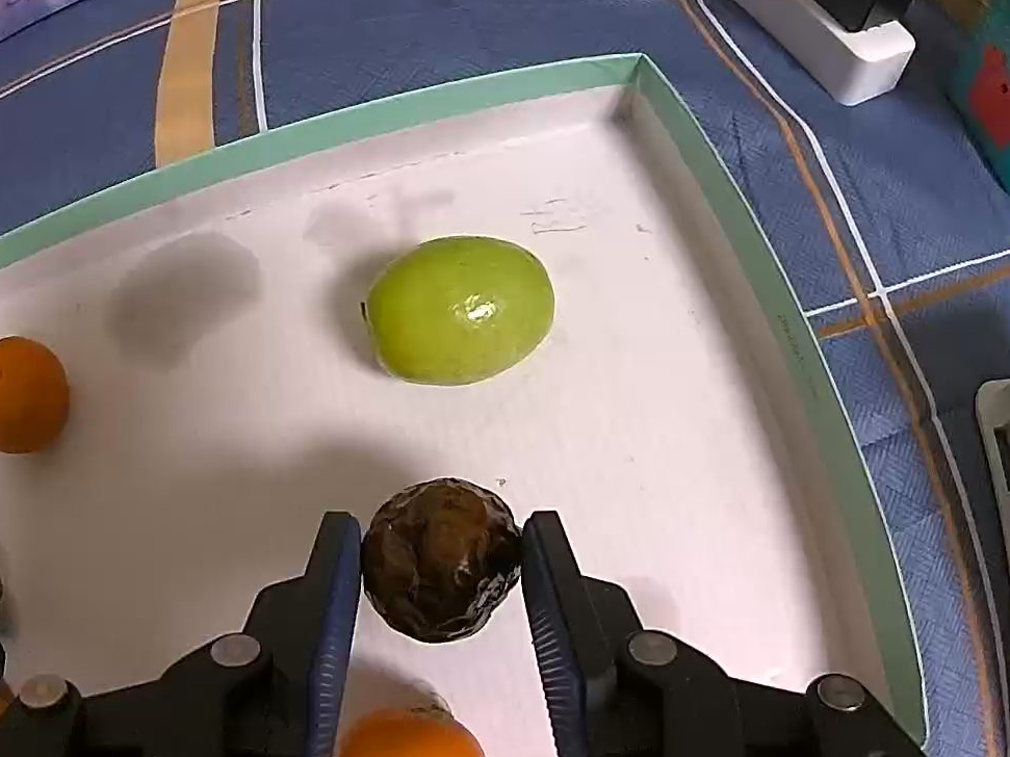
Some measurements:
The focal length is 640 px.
Of the green apple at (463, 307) and the wrinkled brown fruit at (439, 551), the smaller one in real life is the wrinkled brown fruit.
the depth move for the wrinkled brown fruit at (439, 551) to reach the green apple, relative to the camera, is farther
The side of the image the wrinkled brown fruit at (439, 551) must move toward to reach the white green-rimmed tray at (676, 415) is the right.
In this photo, the way the green apple must go, left or right, to reach the white green-rimmed tray at (676, 415) is right.
the wrinkled brown fruit at (439, 551) is the destination; in depth from the camera, the white green-rimmed tray at (676, 415) goes closer
